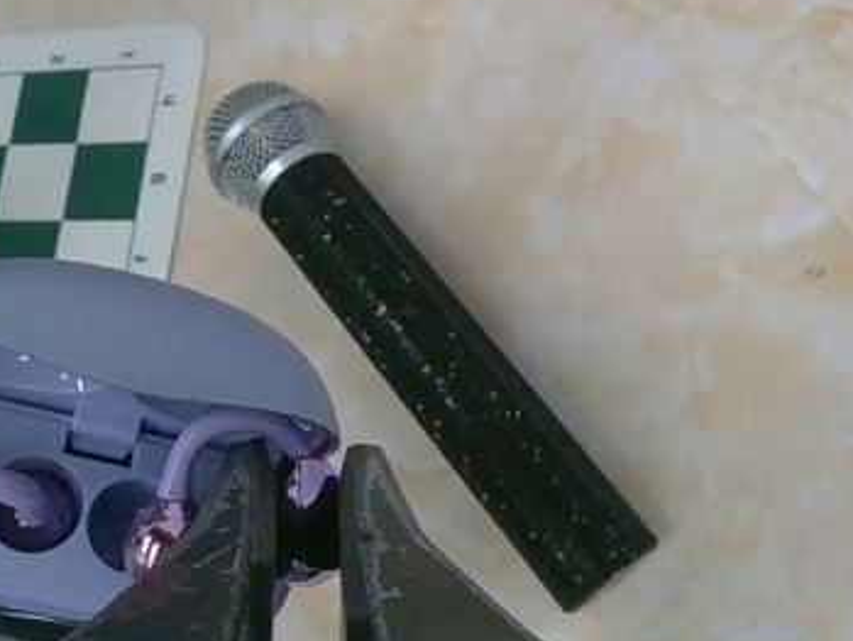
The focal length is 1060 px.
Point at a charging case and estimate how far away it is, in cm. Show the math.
Position in the image: (69, 360)
Endpoints: (59, 618), (128, 273)
Size in pixels = sqrt((128 - 59)^2 + (618 - 273)^2) = 352 px
Actual size ≈ 4.7 cm
Depth = focal length * actual size / size in pixels = 1060 * 4.7 / 352 = 14.2 cm
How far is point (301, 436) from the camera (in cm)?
14.5
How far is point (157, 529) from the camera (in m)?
0.141
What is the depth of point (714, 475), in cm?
35.9
